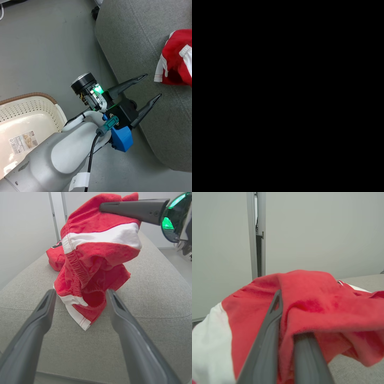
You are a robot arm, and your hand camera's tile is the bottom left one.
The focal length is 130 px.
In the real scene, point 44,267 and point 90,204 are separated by 29.5 cm, point to point.
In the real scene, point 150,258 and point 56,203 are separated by 123.2 cm, point to point.
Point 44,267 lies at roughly 40.8 cm from the camera.
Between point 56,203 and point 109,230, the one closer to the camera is point 109,230.
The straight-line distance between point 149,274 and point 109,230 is 21.8 cm.
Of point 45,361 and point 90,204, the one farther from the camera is point 45,361.
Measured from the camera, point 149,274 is 33.0 cm away.
